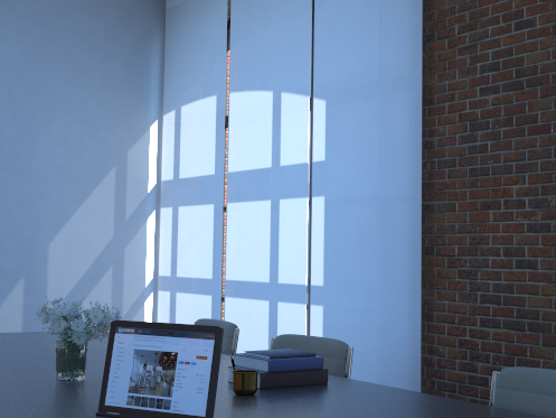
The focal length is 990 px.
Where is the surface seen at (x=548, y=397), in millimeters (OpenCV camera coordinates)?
(871, 603, 3194)

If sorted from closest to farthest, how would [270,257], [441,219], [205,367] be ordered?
[205,367]
[441,219]
[270,257]

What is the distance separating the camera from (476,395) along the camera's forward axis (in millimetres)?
5657

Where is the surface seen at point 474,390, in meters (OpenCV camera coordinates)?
(1.12, 1.03, 5.67)

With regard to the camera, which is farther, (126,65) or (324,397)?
(126,65)

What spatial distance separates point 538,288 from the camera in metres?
5.27

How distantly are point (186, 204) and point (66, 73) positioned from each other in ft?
5.25

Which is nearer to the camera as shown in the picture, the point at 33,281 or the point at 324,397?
the point at 324,397

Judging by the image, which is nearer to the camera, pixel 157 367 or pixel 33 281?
pixel 157 367

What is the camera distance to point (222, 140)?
324 inches

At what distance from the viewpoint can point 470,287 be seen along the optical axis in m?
5.72

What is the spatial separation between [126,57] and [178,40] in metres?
0.53

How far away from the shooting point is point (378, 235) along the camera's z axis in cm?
636

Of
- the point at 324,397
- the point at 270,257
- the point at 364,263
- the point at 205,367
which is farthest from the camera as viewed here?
the point at 270,257

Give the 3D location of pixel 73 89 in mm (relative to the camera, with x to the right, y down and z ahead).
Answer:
(-1834, -1075, 8906)

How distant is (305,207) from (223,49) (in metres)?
1.89

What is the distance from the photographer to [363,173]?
6.53 meters

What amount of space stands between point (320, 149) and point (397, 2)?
1.23 meters

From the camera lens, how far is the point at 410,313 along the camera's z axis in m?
6.06

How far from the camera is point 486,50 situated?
18.6 ft

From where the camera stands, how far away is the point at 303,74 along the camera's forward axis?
719cm

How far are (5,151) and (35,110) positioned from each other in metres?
0.45

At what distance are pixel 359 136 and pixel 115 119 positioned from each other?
327 cm
